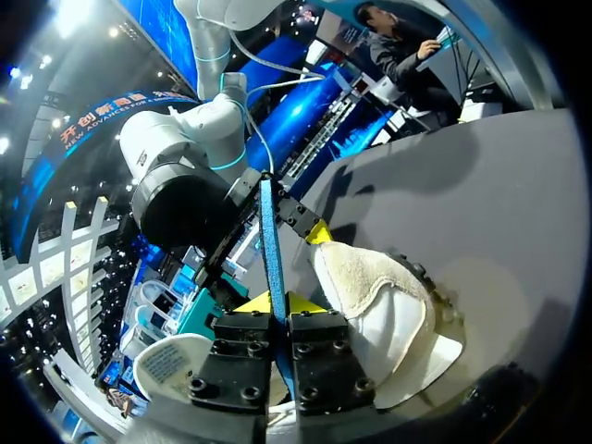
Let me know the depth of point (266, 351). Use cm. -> 6.7
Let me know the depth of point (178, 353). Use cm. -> 10.0
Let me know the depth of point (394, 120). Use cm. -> 202.0
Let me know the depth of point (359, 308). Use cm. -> 8.0
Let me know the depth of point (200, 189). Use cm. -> 13.9
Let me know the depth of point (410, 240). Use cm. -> 18.8
